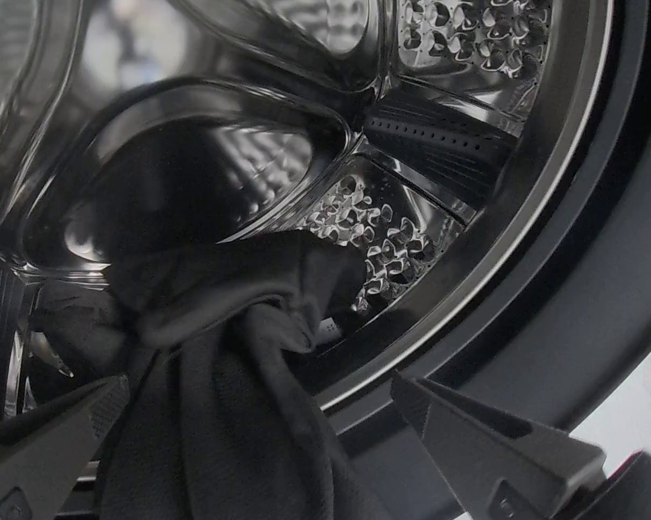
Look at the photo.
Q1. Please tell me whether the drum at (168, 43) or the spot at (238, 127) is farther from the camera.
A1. The spot at (238, 127).

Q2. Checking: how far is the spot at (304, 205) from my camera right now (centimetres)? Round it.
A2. 35 cm.

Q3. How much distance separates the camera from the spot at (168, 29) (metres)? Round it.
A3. 0.13 m.

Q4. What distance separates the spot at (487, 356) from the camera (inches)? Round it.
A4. 5 in.

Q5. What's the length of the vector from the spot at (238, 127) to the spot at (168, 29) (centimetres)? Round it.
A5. 11 cm.

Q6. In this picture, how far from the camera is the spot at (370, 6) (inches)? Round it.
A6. 9 in.

